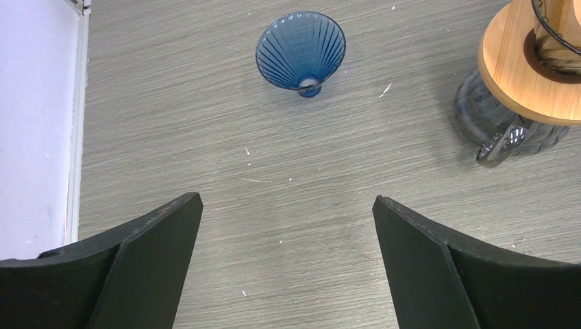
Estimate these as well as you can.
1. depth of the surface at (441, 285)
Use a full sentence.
The distance from the camera to the surface at (441, 285) is 0.083 m.
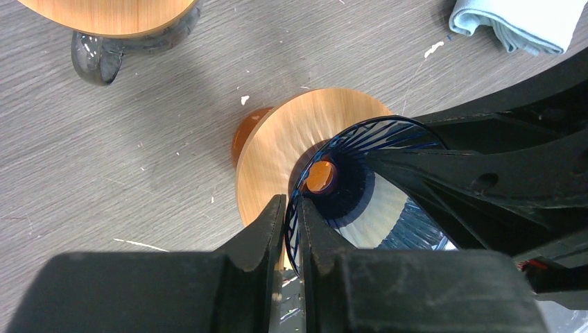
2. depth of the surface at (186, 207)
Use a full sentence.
The distance from the camera to the surface at (186, 207) is 0.302 m.
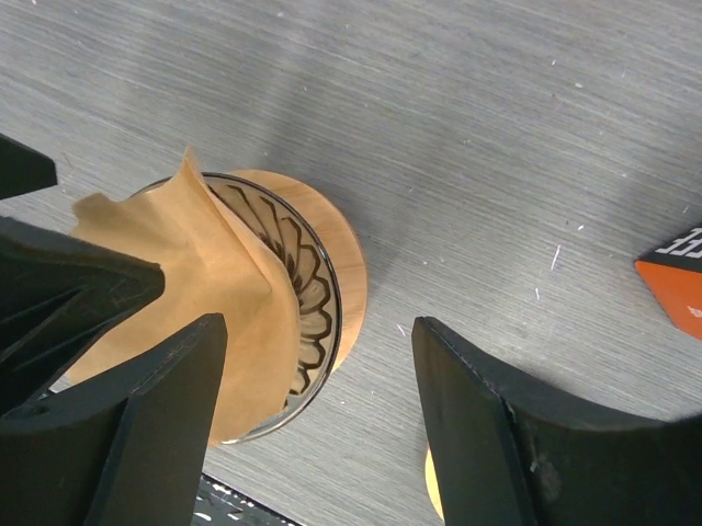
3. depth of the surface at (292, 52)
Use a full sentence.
The distance from the camera to the surface at (292, 52) is 0.331 m.
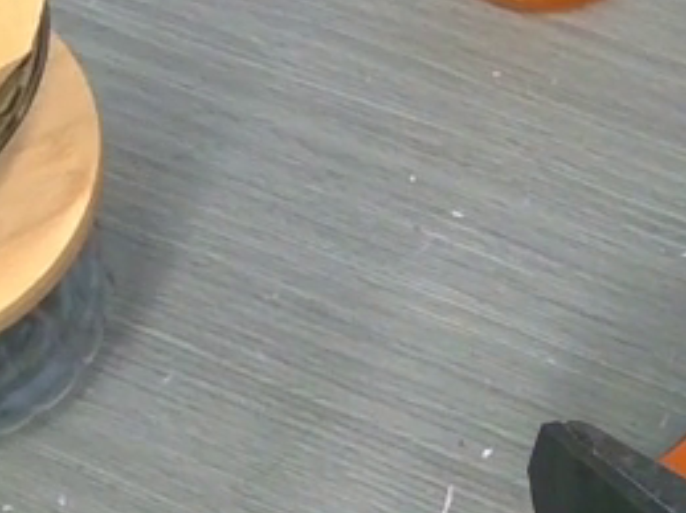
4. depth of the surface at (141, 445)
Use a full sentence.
The distance from the camera to the surface at (141, 445) is 0.390 m.
